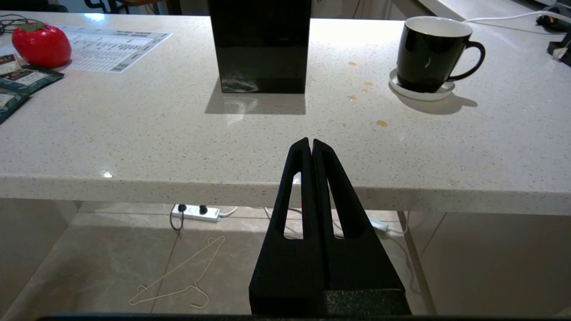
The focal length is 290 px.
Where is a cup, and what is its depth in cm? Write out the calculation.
Pixel: (435, 38)
Edges: (436, 90), (446, 18)
Apparent size = √((446 - 436)² + (90 - 18)²) = 73 px
Actual size ≈ 10.9 cm
Depth = focal length × actual size / apparent size = 290 × 10.9 / 73 = 43.3 cm
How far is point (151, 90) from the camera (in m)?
0.47
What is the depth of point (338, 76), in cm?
52.1
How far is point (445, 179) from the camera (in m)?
0.33
